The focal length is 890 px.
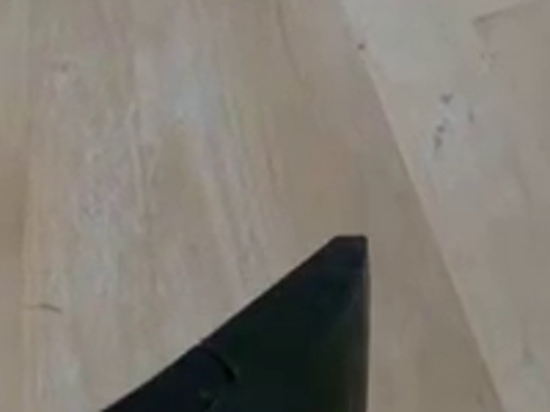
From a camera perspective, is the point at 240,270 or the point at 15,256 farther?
the point at 15,256

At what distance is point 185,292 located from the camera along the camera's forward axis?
1.001ft

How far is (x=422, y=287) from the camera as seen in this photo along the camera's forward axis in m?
0.279

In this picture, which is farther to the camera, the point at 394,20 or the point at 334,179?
the point at 394,20

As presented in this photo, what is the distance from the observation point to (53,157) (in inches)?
14.49

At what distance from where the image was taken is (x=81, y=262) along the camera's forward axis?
1.077 feet

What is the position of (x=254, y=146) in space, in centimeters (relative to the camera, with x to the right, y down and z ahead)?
(-0.7, -2.3, 34.0)

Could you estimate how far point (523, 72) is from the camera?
32.3 cm

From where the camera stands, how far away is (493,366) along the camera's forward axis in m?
0.255

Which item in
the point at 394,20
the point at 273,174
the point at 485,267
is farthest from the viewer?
the point at 394,20

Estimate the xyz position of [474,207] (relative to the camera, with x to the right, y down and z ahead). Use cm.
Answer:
(6.7, 0.0, 29.1)

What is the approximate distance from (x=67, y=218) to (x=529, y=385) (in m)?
0.182

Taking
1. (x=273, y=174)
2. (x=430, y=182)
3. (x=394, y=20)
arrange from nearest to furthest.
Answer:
(x=430, y=182) → (x=273, y=174) → (x=394, y=20)

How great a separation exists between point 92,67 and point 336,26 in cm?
11.0

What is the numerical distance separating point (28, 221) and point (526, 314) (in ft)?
0.620

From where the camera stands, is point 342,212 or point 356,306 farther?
point 342,212

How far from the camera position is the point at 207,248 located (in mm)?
314

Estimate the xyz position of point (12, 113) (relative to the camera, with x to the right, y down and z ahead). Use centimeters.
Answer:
(-11.0, -4.0, 39.4)

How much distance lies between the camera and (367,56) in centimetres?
35.4

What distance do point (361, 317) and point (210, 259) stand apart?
0.221 metres

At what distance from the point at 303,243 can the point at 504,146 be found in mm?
77

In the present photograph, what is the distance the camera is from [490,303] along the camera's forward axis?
0.878 ft

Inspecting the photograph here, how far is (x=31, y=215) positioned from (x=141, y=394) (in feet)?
0.959
